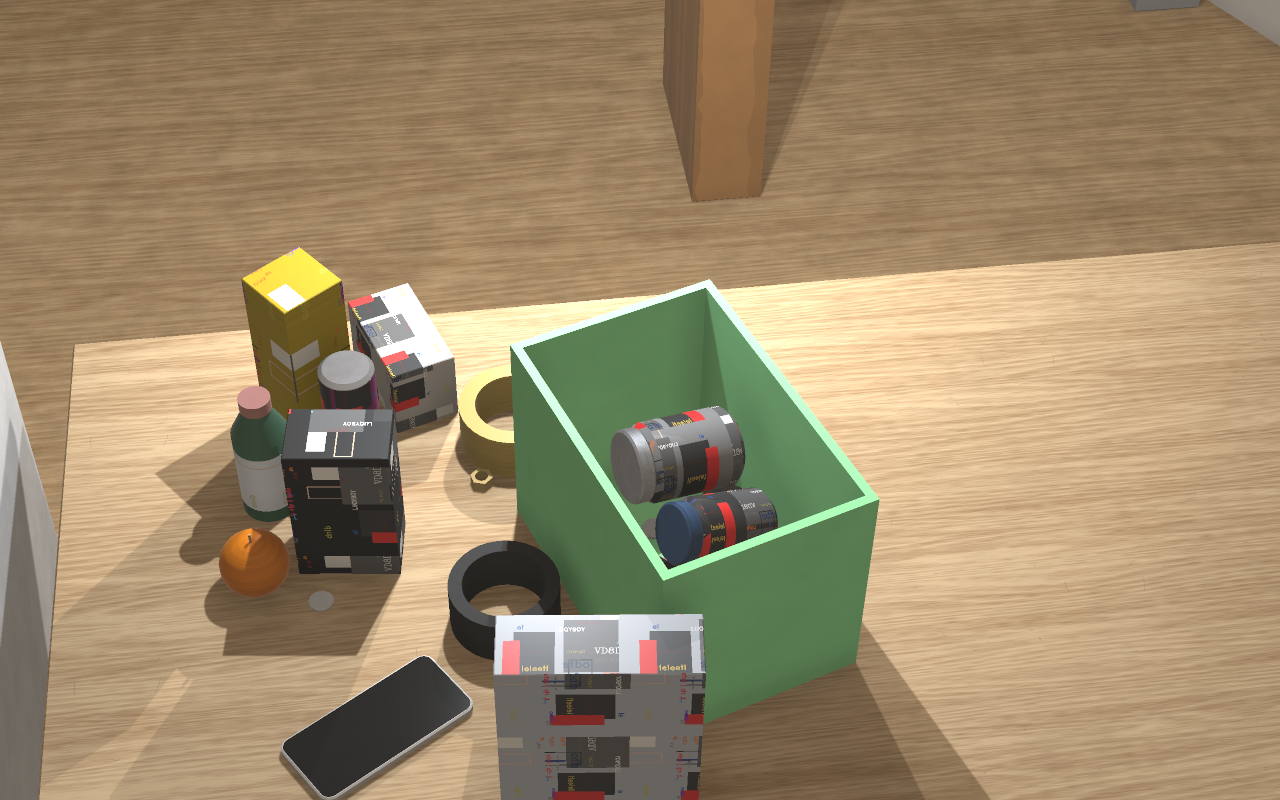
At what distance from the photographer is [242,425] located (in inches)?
73.52

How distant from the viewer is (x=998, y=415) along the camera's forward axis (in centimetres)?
205.5

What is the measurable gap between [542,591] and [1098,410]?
0.61 m

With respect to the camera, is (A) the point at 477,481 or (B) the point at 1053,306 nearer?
(A) the point at 477,481

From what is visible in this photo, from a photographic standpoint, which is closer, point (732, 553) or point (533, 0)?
point (732, 553)

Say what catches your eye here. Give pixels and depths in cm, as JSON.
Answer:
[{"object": "nut", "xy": [479, 475], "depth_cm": 198.1}]

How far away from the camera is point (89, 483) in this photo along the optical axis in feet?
6.47

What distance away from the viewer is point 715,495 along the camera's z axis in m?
1.79

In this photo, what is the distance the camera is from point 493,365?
209.6 cm

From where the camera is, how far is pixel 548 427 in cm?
177.2

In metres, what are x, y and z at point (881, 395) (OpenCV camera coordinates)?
(0.246, -0.005, 2.073)

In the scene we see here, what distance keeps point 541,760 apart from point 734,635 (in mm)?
196

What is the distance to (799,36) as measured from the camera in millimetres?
3941

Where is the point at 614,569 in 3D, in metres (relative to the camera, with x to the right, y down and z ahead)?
(-0.022, 0.144, 1.725)

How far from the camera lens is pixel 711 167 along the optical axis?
11.587 ft

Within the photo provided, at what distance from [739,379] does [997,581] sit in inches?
12.28

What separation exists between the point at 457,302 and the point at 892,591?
1632 millimetres

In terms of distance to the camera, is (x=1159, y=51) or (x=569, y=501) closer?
(x=569, y=501)
